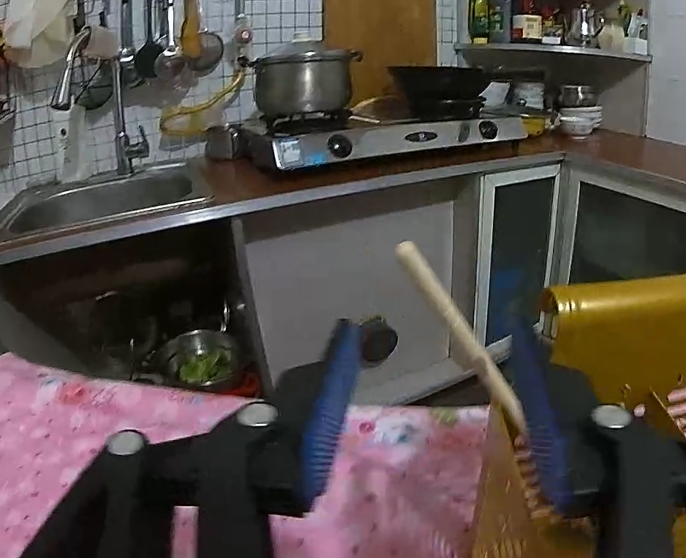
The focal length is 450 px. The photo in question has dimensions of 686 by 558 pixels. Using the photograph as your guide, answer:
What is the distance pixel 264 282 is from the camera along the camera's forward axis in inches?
37.88

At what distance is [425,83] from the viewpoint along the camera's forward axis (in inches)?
44.28

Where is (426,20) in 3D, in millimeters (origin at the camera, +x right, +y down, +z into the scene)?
(266, -899, 1379)

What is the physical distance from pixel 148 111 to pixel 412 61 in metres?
0.89

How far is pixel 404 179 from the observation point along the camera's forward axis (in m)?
0.94

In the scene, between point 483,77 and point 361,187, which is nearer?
point 361,187

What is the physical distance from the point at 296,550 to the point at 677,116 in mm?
1710

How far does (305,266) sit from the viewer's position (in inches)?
39.46

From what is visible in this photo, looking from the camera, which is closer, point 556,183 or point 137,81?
point 137,81

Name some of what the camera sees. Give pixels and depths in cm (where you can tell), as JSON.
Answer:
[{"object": "gold slotted utensil holder", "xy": [654, 339], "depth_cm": 14.5}, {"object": "pot", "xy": [305, 83], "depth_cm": 96.7}, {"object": "sink", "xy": [102, 199], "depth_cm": 91.9}, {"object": "wooden chopstick", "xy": [458, 332], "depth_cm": 13.6}, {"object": "pink cloth", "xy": [67, 456]}]

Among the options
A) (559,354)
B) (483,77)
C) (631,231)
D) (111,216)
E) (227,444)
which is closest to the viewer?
(227,444)

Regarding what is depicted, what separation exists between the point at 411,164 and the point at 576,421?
969mm

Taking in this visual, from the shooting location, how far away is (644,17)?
45.63 inches

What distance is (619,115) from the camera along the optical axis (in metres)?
1.43

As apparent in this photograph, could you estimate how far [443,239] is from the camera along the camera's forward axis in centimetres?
115.2

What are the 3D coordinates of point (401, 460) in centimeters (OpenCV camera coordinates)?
(3.4, 12.1, 28.1)

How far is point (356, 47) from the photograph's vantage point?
1.33m

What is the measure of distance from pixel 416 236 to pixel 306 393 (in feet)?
3.41
